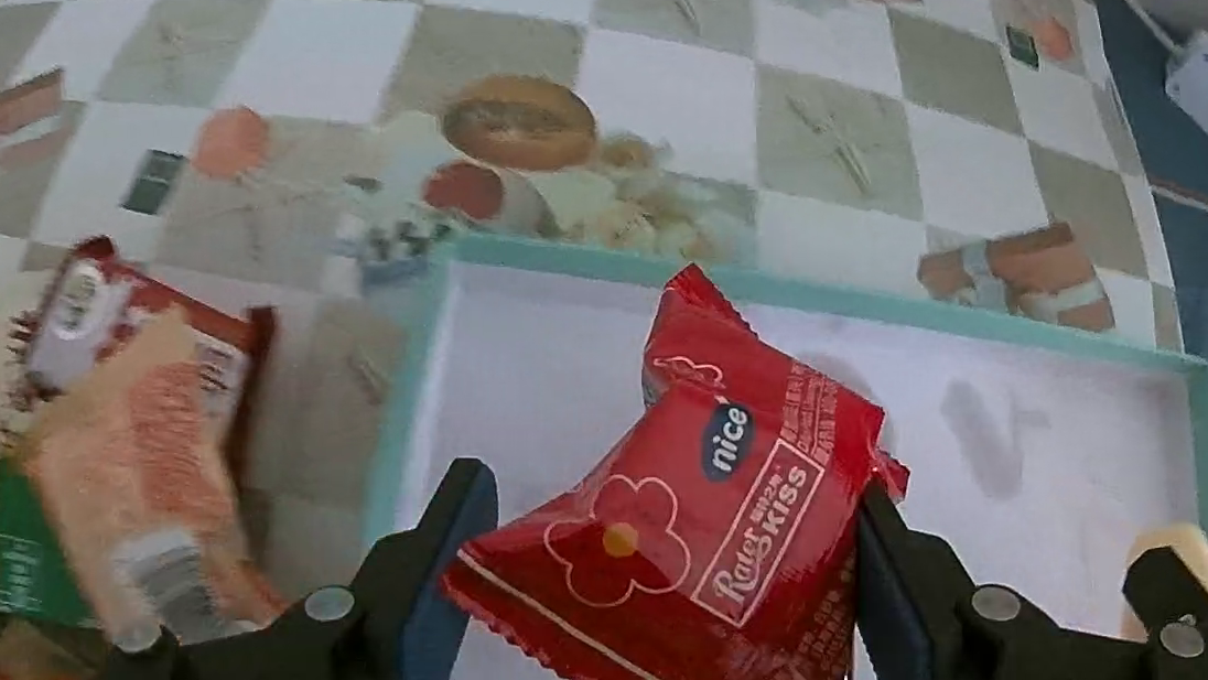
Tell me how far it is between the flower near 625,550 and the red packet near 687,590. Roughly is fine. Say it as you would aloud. Ten millimetres.
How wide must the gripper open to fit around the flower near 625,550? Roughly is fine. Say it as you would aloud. Sixteen millimetres.
